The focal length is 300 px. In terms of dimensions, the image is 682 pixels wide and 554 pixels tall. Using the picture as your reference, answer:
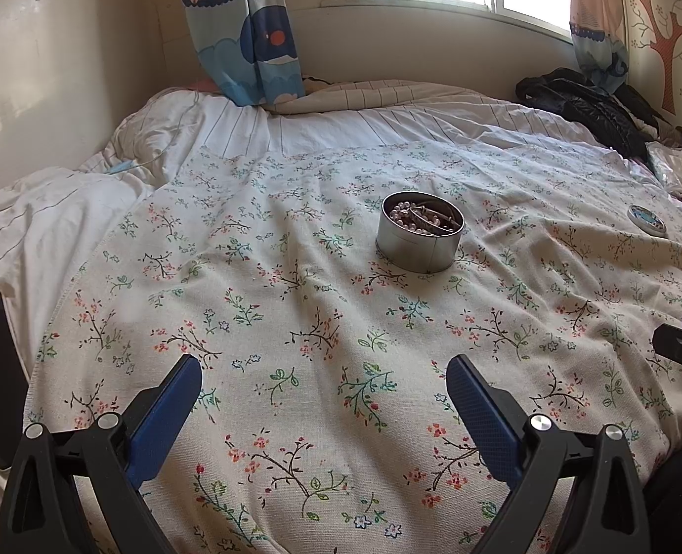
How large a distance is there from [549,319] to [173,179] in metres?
0.63

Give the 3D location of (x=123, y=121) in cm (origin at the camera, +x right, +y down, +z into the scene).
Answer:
(-61.0, -44.4, 61.7)

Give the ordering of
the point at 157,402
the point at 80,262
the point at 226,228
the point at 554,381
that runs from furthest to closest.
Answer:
the point at 226,228, the point at 80,262, the point at 554,381, the point at 157,402

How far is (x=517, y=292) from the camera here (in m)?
0.29

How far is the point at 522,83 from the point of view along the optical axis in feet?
3.07

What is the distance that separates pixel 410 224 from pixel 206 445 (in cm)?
30.1

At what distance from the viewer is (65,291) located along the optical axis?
20.4 centimetres

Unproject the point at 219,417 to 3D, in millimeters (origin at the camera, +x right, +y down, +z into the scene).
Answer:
(-83, 98, 184)

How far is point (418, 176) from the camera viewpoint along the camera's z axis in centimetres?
47.8

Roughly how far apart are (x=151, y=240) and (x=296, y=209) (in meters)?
0.20

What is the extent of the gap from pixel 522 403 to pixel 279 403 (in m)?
0.18

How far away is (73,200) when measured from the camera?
29.3cm

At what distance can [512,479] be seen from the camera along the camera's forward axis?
56 millimetres

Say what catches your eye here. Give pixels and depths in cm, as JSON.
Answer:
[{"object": "floral bedspread", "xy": [304, 307], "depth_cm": 29.1}, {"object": "round silver tin", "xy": [420, 237], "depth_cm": 30.4}]

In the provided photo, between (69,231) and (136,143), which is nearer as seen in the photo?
(69,231)

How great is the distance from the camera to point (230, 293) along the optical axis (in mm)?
298

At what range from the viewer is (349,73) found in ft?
3.20

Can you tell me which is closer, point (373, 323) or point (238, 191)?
point (373, 323)
